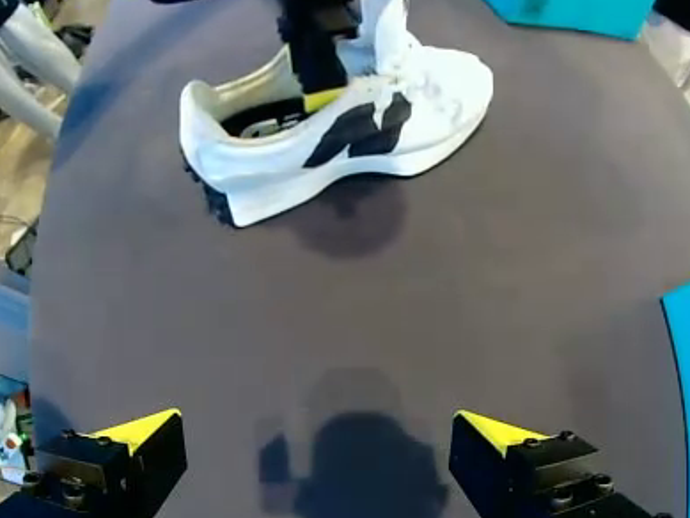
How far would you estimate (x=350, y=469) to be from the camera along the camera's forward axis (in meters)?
0.24

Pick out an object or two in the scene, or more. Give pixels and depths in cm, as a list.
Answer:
- shoe (419, 112): 28.8 cm

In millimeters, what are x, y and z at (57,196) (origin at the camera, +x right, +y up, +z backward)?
(-340, 82, -345)

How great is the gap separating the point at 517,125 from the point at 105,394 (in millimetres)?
479

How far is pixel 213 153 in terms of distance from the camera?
248 mm

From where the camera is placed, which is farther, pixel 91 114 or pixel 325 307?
pixel 91 114

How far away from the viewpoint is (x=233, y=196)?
0.954 feet

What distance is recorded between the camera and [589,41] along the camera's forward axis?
0.42 meters

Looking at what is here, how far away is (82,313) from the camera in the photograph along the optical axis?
0.955ft

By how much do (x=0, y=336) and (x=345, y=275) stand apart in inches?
26.17

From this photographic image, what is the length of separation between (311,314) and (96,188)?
283 millimetres

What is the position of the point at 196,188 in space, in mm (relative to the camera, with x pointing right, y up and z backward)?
(-141, 69, -333)

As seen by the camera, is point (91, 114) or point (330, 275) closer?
point (330, 275)

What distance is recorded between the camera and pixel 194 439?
25.1 cm

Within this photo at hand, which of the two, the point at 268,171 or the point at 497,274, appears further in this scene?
the point at 497,274

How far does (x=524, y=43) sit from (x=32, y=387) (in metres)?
0.72

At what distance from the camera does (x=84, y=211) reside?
1.093ft

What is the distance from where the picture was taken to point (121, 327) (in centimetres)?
28.6
